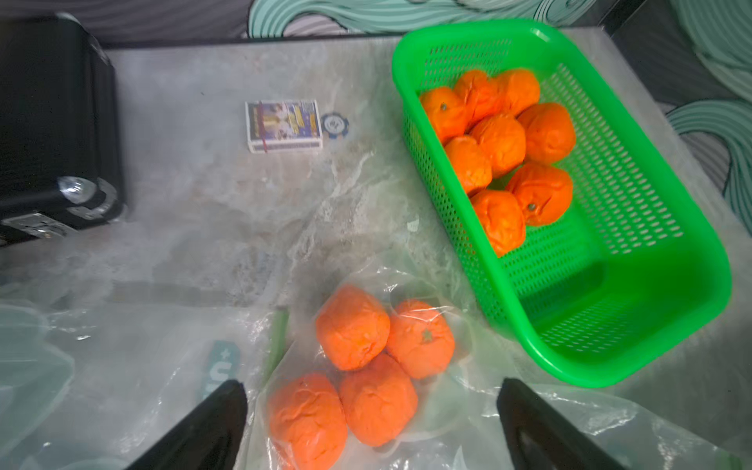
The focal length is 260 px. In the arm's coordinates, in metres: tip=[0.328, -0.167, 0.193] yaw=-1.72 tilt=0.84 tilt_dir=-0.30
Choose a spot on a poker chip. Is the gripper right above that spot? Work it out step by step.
Poker chip: at (335, 123)
Where the gripper would land: (345, 364)
Offset right in the picture ≈ -0.019 m
Offset up in the picture ≈ 0.283 m
Picture right, in the arm's axes = (cos(yaw), sin(yaw)) = (cos(-1.72), sin(-1.72)) = (-0.149, -0.989)
Picture up, in the arm's axes = (-sin(yaw), cos(yaw)) = (0.989, -0.149)
Move = offset right × picture right + offset up × picture up = -0.019 × (-0.149, -0.989) + 0.283 × (0.989, -0.149) = (0.283, -0.023) m
Goal = tip + move = (0.328, -0.167) + (0.283, -0.023) = (0.611, -0.190) m
Length of the move = √(0.283² + (-0.023)²) = 0.284 m
Lined up (within 0.02 m)? 0.284 ≥ 0.02, so no
